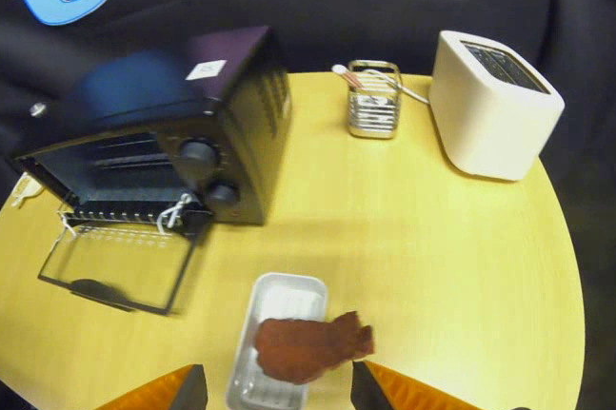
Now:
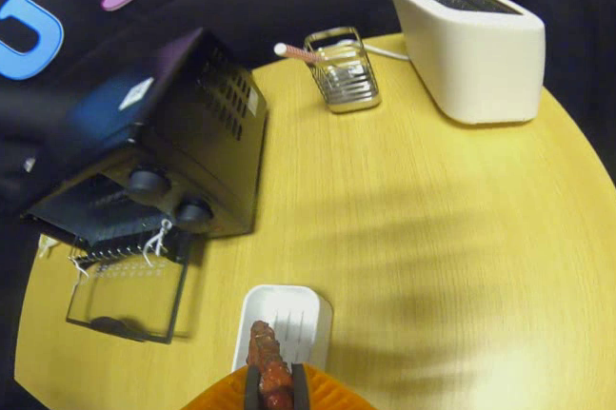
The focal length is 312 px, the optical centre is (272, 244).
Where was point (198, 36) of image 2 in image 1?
[265, 32]
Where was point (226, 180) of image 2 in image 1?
[258, 172]
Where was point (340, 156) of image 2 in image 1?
[353, 175]
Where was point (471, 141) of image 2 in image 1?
[465, 188]
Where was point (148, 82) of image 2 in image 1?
[220, 62]
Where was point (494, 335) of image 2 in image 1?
[459, 345]
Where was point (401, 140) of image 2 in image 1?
[409, 173]
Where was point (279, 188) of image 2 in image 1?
[292, 191]
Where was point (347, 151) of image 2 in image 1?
[361, 172]
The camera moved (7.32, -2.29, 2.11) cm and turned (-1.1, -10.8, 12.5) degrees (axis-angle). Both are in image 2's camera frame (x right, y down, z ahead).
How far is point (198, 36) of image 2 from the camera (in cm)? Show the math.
Match in image 1: (265, 32)
Lens distortion: too large to triangulate
Depth ≈ 28.9 cm
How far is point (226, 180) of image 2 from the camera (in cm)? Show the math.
Match in image 1: (258, 172)
Lens distortion: too large to triangulate
Depth ≈ 30.5 cm
